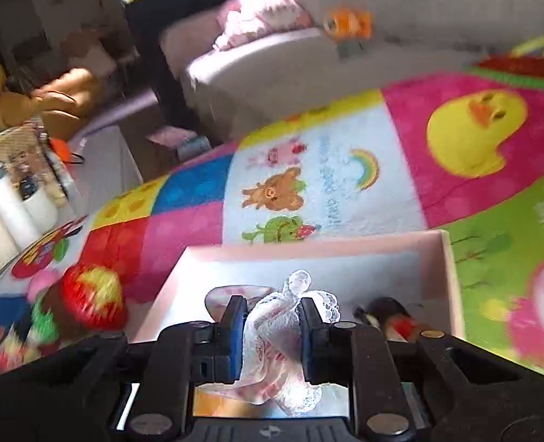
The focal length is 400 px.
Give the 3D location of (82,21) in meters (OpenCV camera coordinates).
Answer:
(-2.302, -2.404, 4.062)

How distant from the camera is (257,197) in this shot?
409 millimetres

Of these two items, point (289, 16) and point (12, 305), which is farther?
point (289, 16)

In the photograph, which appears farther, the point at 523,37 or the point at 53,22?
the point at 53,22

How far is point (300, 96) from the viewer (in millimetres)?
984

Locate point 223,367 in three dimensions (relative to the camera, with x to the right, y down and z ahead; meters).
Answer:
(-0.012, 0.036, 0.093)

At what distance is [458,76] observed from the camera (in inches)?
16.49

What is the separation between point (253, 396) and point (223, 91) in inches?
49.15

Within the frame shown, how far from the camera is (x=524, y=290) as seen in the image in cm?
23.4

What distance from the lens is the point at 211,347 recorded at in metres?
0.095

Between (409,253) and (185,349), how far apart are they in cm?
19.5

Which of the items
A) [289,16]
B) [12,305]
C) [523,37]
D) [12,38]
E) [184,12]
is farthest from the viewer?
[12,38]

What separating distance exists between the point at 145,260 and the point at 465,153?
0.336m

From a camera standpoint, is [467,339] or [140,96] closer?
[467,339]

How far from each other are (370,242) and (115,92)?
12.248 feet

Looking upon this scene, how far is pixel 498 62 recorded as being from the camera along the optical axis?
39.5cm

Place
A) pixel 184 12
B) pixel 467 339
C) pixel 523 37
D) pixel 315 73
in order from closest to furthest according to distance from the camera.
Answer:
1. pixel 467 339
2. pixel 523 37
3. pixel 315 73
4. pixel 184 12

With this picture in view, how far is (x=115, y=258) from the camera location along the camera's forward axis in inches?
16.61

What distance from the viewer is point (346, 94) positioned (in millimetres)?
906

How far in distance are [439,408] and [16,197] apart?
2.744 ft

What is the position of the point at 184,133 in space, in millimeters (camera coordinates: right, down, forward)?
(-357, -355, 1586)

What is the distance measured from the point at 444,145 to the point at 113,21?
4.755 metres

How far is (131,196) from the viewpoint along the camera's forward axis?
0.497 meters
